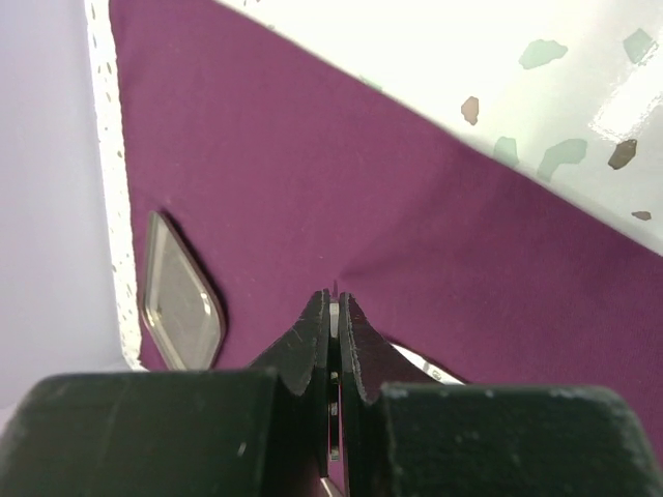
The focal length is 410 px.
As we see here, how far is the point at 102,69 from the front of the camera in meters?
0.467

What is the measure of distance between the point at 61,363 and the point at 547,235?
94.6cm

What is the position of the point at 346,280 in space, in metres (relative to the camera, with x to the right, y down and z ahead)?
(0.004, 0.015, 0.250)

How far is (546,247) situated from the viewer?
0.157m

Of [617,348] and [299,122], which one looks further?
[299,122]

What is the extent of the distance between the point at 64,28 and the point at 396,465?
23.96 inches

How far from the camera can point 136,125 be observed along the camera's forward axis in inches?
16.88

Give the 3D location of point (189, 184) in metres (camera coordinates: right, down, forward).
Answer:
(-0.139, -0.065, 0.376)

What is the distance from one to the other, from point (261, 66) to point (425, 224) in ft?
0.484

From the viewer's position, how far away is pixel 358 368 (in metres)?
0.080

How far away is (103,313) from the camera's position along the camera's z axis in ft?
2.612

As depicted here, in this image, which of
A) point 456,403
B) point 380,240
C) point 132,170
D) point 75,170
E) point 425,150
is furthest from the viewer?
point 75,170

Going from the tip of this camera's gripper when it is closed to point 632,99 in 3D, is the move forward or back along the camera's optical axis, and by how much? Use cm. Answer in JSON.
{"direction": "back", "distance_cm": 2.3}

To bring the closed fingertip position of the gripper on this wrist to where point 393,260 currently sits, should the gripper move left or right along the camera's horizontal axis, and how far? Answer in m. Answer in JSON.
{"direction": "right", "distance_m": 0.030}

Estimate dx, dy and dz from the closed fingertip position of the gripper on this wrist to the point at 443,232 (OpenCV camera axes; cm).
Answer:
(5.0, -2.8, 4.0)

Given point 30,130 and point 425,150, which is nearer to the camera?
point 425,150

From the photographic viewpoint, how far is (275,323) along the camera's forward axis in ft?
1.082

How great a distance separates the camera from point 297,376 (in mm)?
74

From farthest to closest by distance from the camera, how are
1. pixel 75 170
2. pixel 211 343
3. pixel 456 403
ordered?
1. pixel 75 170
2. pixel 211 343
3. pixel 456 403

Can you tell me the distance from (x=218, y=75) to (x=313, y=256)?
0.149m

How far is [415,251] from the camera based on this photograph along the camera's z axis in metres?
0.205

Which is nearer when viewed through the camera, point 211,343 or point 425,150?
point 425,150

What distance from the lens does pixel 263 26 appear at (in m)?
0.240

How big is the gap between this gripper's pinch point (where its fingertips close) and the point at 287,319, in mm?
172

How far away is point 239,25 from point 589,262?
24.1cm

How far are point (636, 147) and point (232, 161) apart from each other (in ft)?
0.833

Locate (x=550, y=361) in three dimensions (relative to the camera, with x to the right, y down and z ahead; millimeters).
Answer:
(88, 45, 168)
